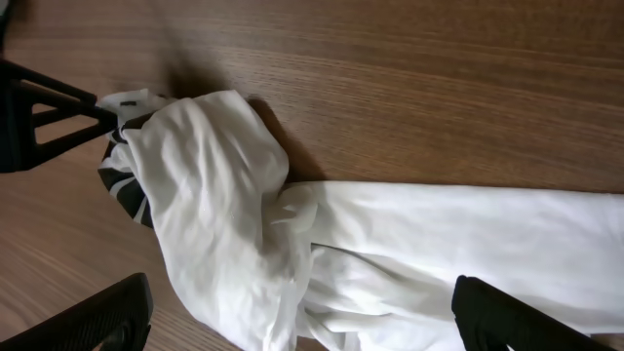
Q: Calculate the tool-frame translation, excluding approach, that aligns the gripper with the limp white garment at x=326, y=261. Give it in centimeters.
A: 1.3 cm right and 10.4 cm down.
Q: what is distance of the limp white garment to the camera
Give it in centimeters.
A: About 26.3 cm.
